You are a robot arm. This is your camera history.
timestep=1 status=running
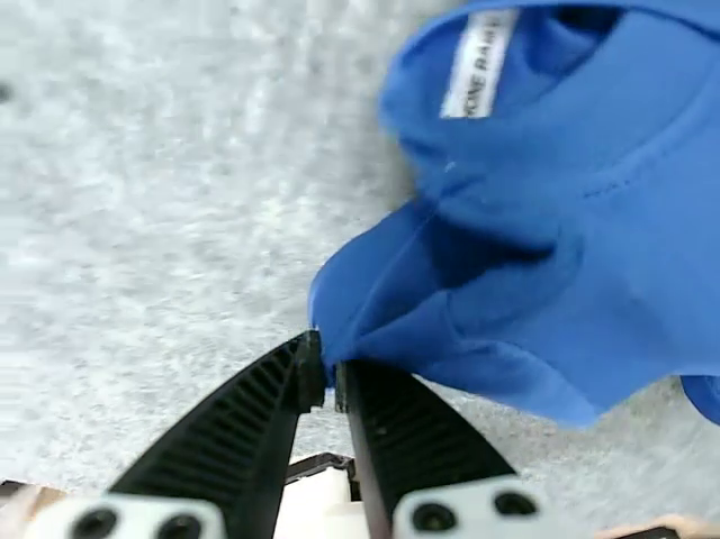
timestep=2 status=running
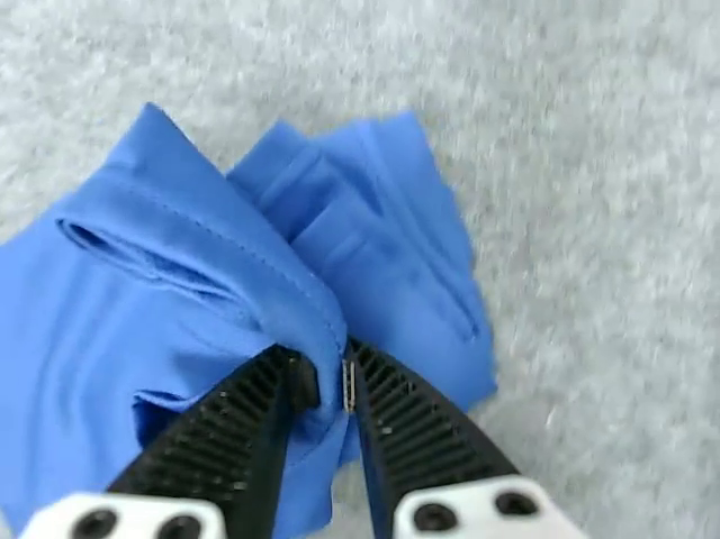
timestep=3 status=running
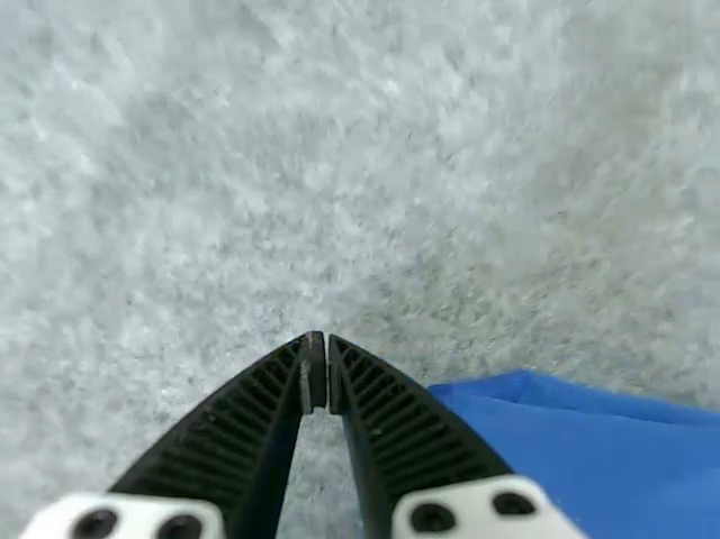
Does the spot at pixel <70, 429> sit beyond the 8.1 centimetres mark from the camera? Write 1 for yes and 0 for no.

1

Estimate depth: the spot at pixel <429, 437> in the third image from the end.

9.3 centimetres

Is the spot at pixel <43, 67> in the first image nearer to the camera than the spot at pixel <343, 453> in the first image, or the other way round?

the spot at pixel <43, 67> in the first image

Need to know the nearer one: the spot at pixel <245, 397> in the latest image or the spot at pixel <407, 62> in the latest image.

the spot at pixel <245, 397> in the latest image

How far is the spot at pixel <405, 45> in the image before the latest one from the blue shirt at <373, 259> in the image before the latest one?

9.5 centimetres

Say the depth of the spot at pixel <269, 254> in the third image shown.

14.1 centimetres

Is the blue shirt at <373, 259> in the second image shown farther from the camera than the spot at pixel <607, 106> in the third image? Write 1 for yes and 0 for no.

1

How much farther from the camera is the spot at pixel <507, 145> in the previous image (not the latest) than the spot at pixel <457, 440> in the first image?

11.9 centimetres

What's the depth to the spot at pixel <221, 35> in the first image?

12.3 centimetres

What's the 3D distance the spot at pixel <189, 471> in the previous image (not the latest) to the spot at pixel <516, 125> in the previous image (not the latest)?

18.3 centimetres

